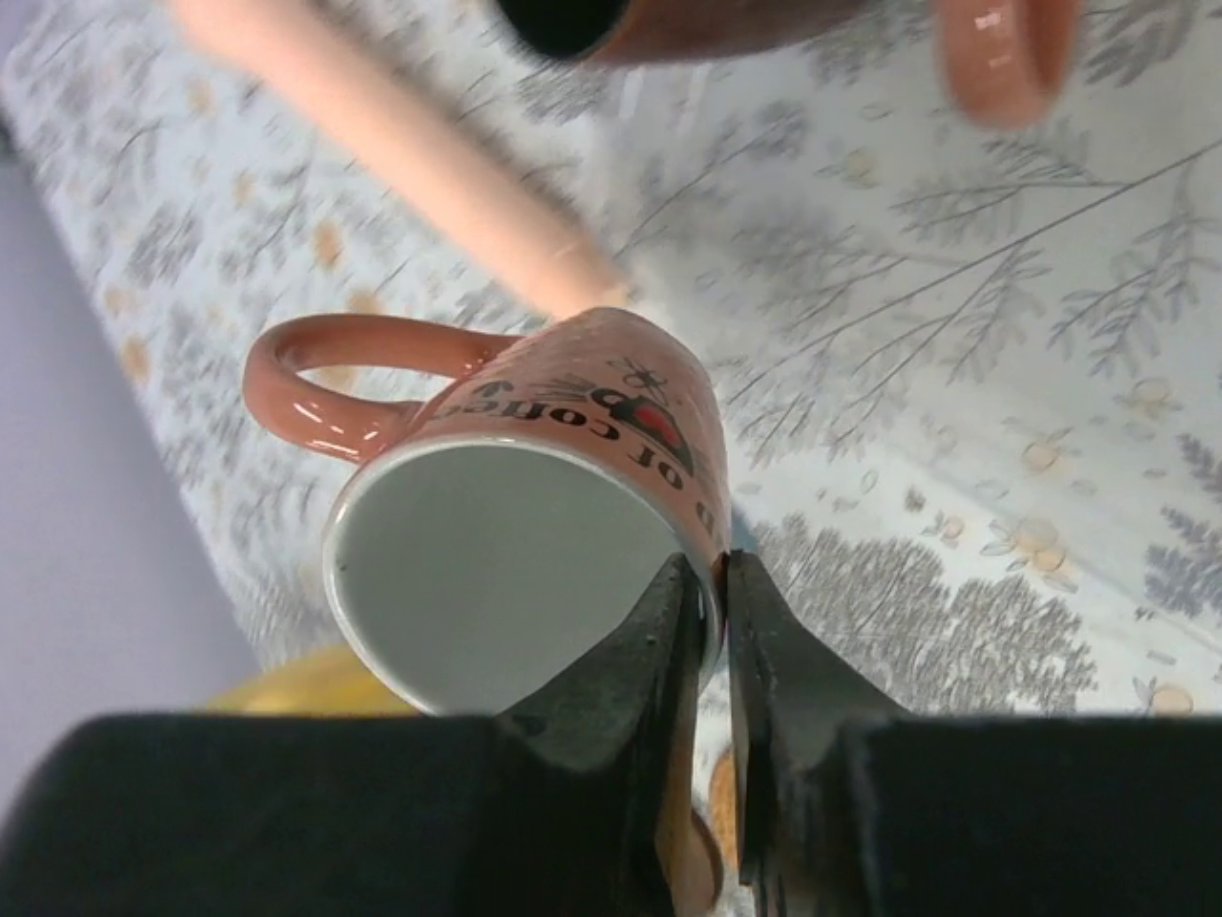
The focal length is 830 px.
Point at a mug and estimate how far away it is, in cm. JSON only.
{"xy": [583, 405], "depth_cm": 13.9}
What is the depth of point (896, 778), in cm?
3.2
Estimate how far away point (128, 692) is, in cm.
59.6
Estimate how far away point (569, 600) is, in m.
0.162
